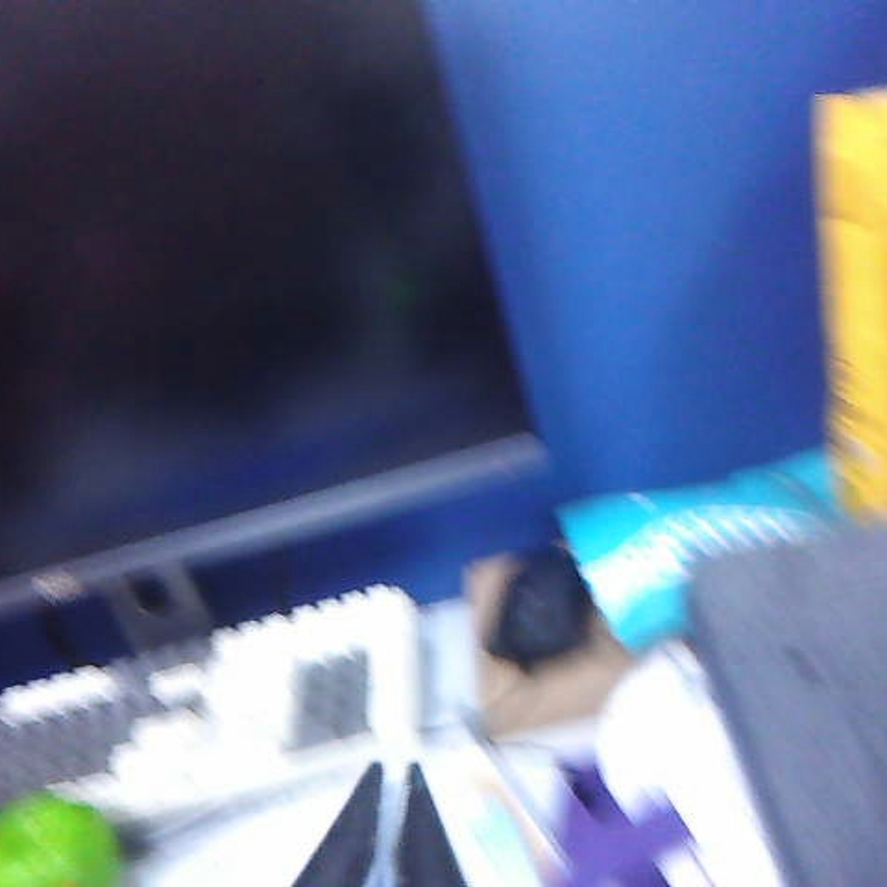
<question>Horizontal alignment with the monitor at 165,278 requires moving which way, left or right?</question>
<answer>Left, that's it.</answer>
<question>Still short of the monitor at 165,278 after the jaws advance 10 cm straight ahead?</question>
<answer>Yes.</answer>
